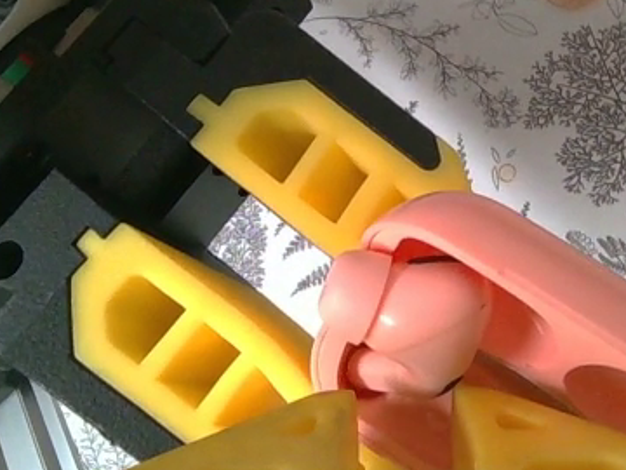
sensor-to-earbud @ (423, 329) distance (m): 0.086
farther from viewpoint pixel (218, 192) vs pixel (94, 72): pixel (218, 192)
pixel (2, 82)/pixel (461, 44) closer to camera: pixel (2, 82)
